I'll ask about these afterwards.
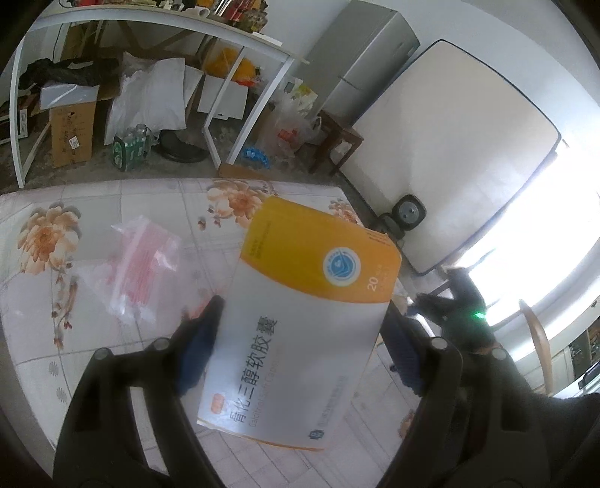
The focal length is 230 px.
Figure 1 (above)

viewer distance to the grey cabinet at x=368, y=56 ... 144 cm
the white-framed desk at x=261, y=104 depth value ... 84 cm
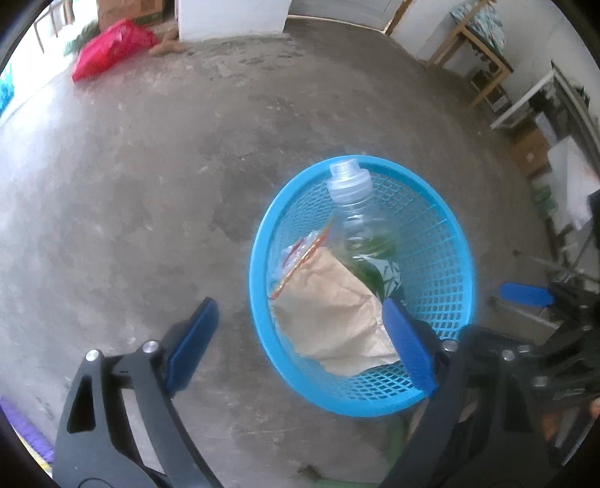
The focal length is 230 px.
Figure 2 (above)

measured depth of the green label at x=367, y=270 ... 21 cm
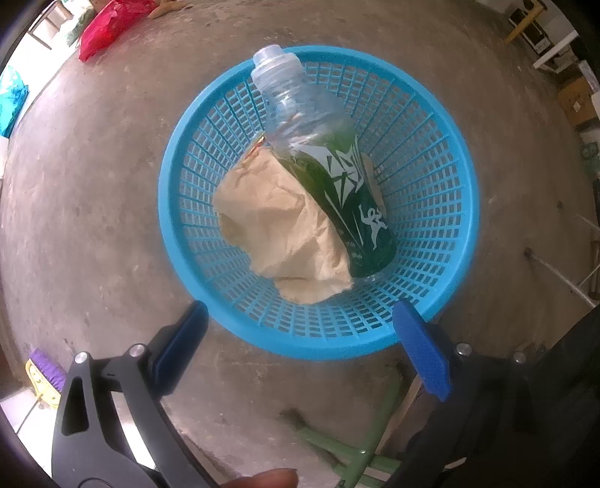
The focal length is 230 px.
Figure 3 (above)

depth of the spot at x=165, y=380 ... 6 cm
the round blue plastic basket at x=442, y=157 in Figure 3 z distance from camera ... 17 cm
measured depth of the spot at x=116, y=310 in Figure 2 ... 29 cm
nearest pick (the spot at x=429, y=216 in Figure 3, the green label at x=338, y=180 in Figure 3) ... the green label at x=338, y=180 in Figure 3
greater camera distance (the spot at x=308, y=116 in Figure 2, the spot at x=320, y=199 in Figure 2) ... the spot at x=308, y=116 in Figure 2
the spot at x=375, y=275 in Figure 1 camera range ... 10 cm
